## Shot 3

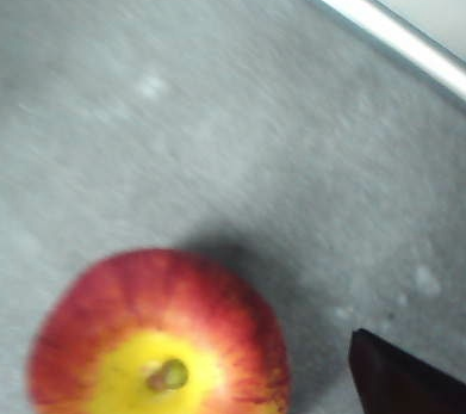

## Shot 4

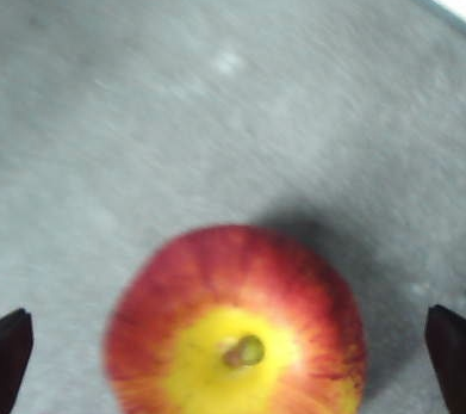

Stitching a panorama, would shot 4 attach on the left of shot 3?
yes
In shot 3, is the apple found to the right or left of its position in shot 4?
left
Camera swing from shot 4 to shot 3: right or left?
right
